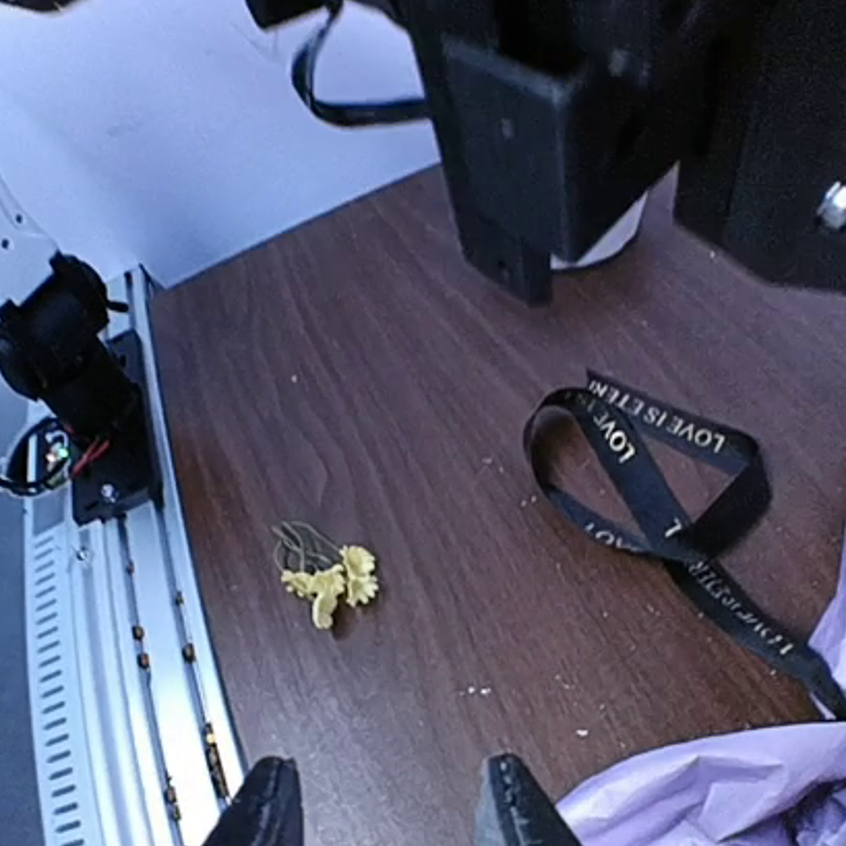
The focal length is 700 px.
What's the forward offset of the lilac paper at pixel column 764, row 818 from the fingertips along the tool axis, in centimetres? 5.6 centimetres.
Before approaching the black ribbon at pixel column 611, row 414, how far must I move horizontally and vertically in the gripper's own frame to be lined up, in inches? Right: 5.2 inches and down: 2.8 inches.
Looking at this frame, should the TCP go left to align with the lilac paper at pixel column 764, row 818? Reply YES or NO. NO.
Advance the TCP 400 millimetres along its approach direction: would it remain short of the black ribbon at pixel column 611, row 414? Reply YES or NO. NO.
